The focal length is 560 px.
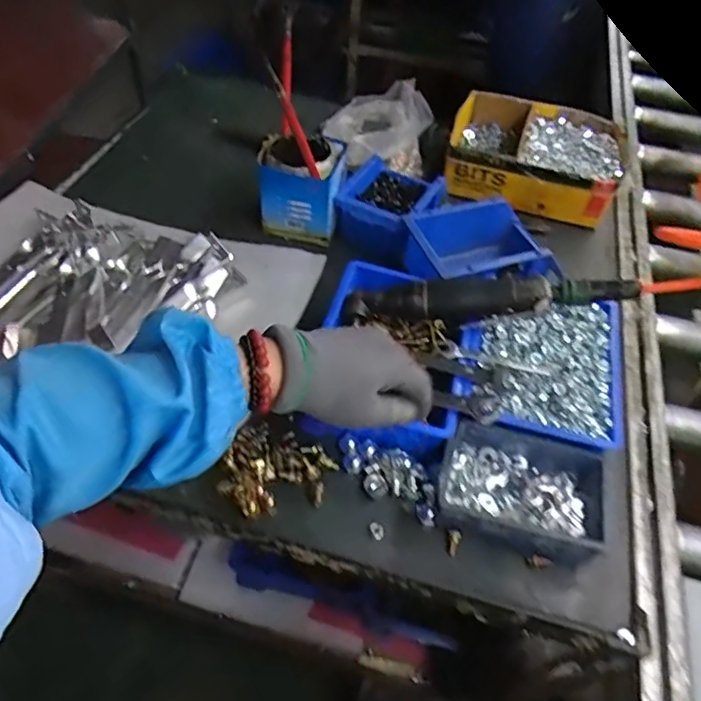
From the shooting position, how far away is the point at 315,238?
730mm

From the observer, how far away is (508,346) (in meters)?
0.57

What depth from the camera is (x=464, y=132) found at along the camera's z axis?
2.940 feet

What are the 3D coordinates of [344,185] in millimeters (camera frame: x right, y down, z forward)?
(-8, -207, 706)

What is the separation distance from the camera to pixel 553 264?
691mm

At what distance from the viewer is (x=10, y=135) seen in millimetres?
1376

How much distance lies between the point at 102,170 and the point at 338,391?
0.64m

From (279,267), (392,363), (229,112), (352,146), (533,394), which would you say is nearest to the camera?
(392,363)

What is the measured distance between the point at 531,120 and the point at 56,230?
68.4cm

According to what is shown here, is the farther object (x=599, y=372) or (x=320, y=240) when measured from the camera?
(x=320, y=240)

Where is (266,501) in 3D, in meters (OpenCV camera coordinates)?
(-0.075, 0.135, 0.501)

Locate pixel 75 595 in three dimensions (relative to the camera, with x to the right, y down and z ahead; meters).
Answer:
(-0.439, 0.390, 0.895)

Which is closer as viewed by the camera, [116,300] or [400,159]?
[116,300]

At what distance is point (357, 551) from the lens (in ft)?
1.61

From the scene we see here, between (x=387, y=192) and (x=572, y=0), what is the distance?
1.01 meters

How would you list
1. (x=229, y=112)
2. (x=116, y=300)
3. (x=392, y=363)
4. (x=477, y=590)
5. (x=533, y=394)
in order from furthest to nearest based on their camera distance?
(x=229, y=112) > (x=116, y=300) > (x=533, y=394) > (x=477, y=590) > (x=392, y=363)

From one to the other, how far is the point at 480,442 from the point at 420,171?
49.7 centimetres

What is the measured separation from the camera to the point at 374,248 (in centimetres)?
73.9

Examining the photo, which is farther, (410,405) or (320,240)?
(320,240)

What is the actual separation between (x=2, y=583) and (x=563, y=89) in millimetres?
1587

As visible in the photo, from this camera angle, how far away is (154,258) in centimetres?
66.7

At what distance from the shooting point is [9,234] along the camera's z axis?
0.70m

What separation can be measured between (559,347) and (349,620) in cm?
52.2
